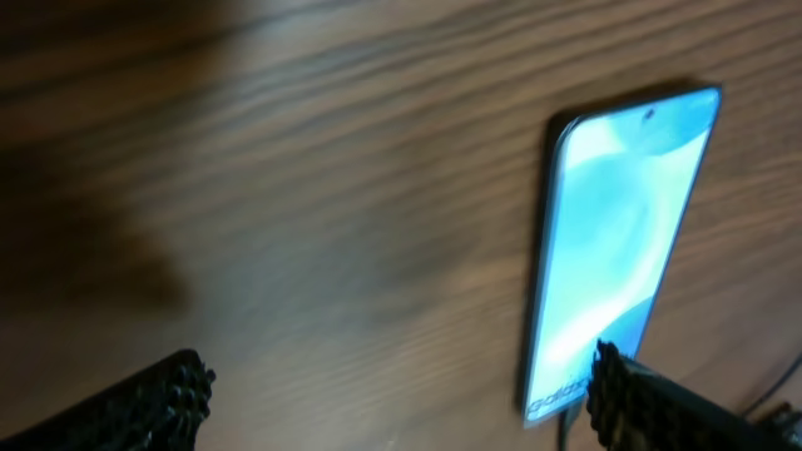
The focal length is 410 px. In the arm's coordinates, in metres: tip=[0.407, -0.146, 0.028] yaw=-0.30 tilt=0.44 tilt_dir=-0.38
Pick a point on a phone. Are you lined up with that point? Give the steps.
Phone: pixel (628, 149)
Spot straight below the gripper: (348, 285)
Gap right in the image ~ 0.098 m
Gap up in the image ~ 0.034 m
Image right, in the arm's axes = (cos(yaw), sin(yaw)) = (cos(-0.30), sin(-0.30)) = (0.955, -0.296)
Image up, in the arm's axes = (-sin(yaw), cos(yaw)) = (0.296, 0.955)
Move = gap right * image right + gap up * image up = 0.098 * (0.955, -0.296) + 0.034 * (0.296, 0.955) = (0.104, 0.003) m
Target = tip + move = (0.407, -0.146) + (0.104, 0.003) = (0.511, -0.143) m
Distance to move = sqrt(0.104**2 + 0.003**2) = 0.104 m
Lined up (within 0.02 m)? 0.104 >= 0.02, so no
